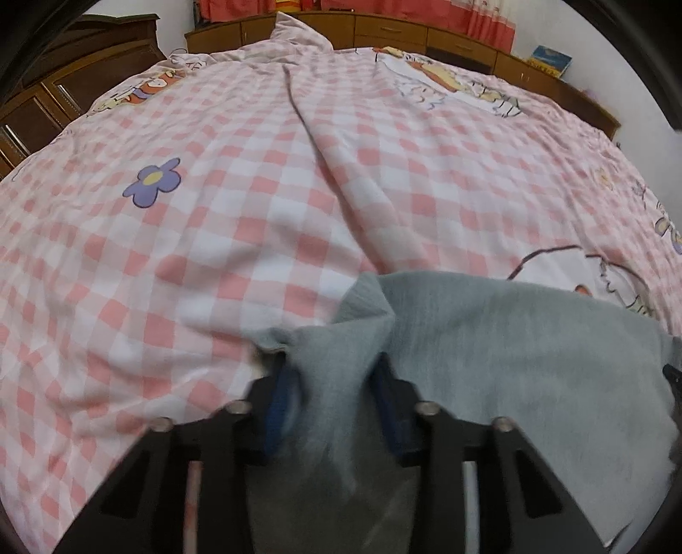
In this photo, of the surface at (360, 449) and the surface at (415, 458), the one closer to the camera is the surface at (415, 458).
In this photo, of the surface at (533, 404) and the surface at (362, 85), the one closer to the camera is the surface at (533, 404).
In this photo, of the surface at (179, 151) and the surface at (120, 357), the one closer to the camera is the surface at (120, 357).
